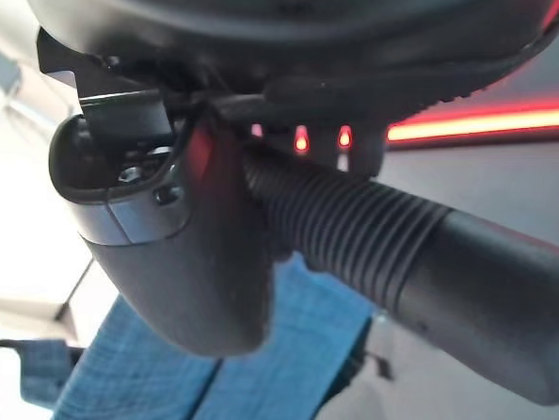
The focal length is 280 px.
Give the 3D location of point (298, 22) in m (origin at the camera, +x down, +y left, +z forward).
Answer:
(-0.035, -0.004, 0.054)

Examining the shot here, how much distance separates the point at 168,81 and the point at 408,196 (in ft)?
0.215

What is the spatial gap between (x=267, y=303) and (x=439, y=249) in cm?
6.9

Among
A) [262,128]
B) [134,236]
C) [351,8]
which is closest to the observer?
[351,8]

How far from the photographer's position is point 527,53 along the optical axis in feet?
0.198

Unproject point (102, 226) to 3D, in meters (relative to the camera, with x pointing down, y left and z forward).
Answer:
(0.004, 0.044, 0.072)

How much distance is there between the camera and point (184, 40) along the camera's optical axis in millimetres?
58

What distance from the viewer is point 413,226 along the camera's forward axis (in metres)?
0.063

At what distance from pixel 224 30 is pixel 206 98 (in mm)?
22

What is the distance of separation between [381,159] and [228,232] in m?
0.069

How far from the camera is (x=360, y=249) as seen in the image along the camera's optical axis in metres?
0.071

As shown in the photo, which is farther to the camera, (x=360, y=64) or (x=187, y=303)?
(x=187, y=303)

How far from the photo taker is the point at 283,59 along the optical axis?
2.47 inches

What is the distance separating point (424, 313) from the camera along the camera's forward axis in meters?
0.062

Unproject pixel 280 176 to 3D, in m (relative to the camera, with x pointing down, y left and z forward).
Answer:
(-0.011, -0.001, 0.095)

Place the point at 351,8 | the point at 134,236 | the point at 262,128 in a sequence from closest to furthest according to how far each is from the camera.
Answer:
the point at 351,8, the point at 134,236, the point at 262,128

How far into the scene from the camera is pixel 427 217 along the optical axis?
62mm

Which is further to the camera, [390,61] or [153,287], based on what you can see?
[153,287]

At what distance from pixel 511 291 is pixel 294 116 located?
0.208ft

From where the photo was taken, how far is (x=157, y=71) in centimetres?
6.5

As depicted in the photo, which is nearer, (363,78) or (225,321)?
(363,78)

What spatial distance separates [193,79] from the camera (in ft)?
0.227

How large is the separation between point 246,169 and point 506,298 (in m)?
0.080
